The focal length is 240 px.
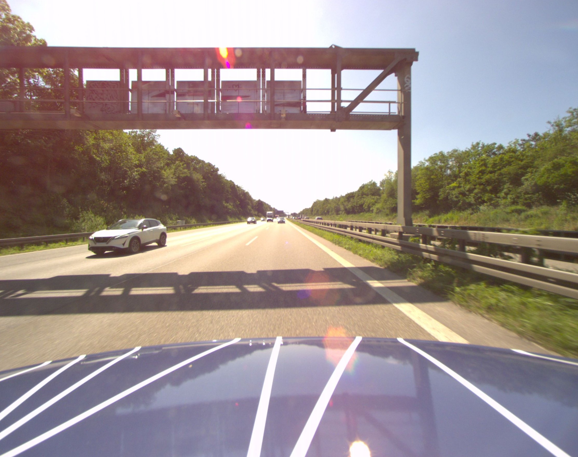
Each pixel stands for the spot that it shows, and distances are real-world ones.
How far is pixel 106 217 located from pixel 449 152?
5638 cm

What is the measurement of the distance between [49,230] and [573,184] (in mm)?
52008

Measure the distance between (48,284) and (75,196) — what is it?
89.3 feet

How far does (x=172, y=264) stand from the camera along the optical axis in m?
8.62

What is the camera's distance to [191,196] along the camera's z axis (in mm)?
55472

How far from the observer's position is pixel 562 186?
2848cm

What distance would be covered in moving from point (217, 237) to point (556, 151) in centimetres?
4251

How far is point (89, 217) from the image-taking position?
872 inches

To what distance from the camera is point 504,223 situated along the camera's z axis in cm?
2917

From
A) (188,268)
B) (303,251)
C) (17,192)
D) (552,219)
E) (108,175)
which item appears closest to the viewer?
(188,268)

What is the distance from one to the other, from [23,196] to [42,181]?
9.15 m

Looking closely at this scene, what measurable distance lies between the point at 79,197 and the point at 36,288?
24926 mm

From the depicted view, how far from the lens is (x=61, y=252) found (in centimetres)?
1232

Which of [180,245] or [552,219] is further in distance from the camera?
[552,219]

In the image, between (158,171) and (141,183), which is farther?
(158,171)

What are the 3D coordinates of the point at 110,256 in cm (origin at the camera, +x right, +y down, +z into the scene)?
(-842, 129, 1069)

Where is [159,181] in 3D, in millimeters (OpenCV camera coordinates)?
(-23405, -8503, 40784)

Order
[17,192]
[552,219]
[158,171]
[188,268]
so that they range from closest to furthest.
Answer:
[188,268], [17,192], [552,219], [158,171]

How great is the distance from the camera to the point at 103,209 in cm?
2649

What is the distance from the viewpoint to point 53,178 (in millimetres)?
24331

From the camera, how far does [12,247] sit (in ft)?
45.8

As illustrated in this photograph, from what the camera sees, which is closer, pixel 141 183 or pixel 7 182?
pixel 7 182

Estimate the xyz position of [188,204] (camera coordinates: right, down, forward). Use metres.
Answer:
(-25.27, -5.97, 57.41)
